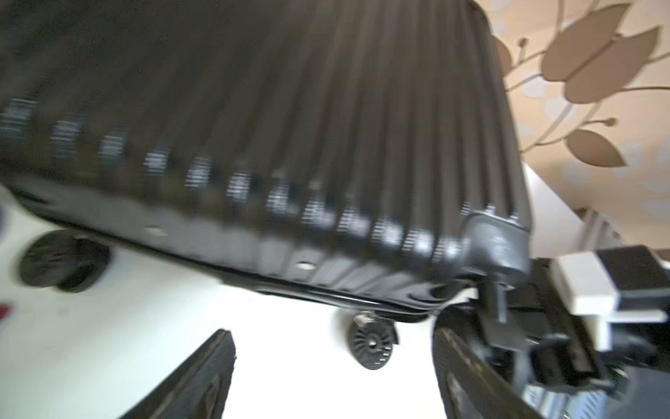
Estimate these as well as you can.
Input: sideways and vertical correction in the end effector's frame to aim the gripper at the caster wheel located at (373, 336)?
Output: Right by 4.8 centimetres and down by 17.1 centimetres.
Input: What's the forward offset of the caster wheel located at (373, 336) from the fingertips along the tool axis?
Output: 12.5 centimetres.
